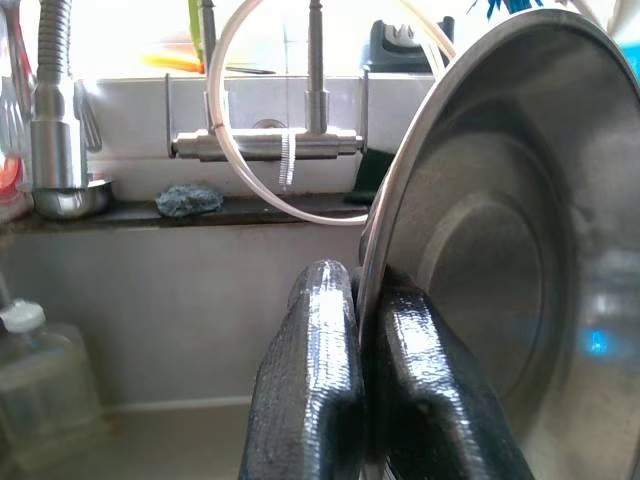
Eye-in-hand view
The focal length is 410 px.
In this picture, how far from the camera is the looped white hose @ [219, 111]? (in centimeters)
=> around 36.0 cm
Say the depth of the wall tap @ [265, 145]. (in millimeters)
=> around 381 mm
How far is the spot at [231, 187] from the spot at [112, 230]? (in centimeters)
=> around 12.3 cm
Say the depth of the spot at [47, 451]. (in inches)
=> around 15.8 in
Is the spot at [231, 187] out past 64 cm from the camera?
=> no
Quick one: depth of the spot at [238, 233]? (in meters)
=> around 0.402 m
